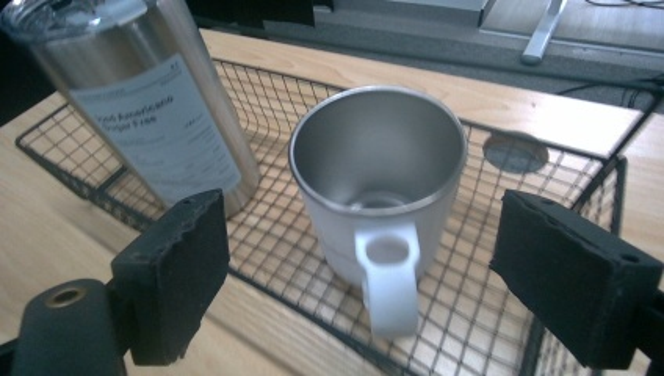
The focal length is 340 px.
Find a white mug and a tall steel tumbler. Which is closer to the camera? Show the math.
White mug: pixel (376, 180), depth: about 25.3 cm
Tall steel tumbler: pixel (147, 101), depth: about 18.4 cm
Compare the depths: 18.4 < 25.3
Answer: tall steel tumbler
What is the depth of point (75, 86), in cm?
17.1
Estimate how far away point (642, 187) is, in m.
0.246
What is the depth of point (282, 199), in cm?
28.4
